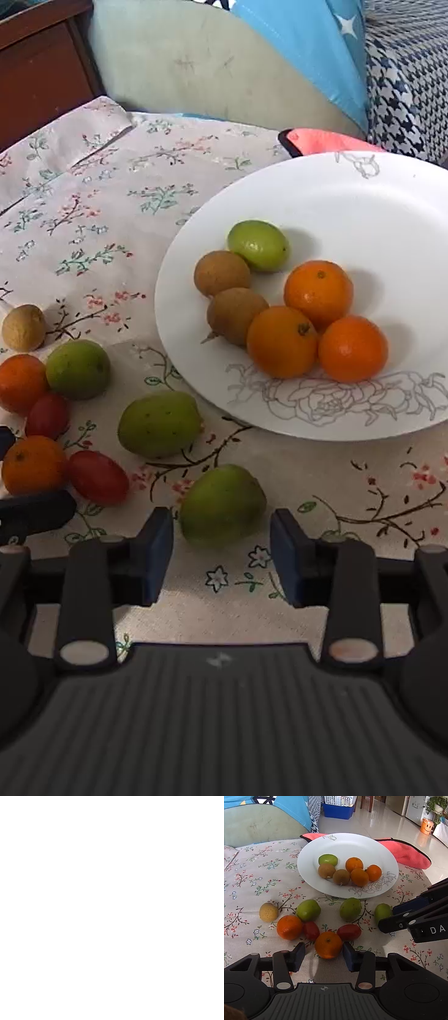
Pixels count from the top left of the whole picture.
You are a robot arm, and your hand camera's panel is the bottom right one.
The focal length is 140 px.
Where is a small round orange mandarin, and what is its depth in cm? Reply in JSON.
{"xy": [328, 944], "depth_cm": 14.9}
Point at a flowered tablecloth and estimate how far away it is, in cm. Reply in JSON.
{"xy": [231, 895], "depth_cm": 22.9}
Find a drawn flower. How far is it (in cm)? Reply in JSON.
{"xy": [332, 838], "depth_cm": 30.5}
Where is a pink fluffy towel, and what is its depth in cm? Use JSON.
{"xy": [410, 855], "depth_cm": 27.1}
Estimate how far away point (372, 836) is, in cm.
113.7
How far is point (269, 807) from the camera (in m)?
0.29
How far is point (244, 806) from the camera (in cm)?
26.7
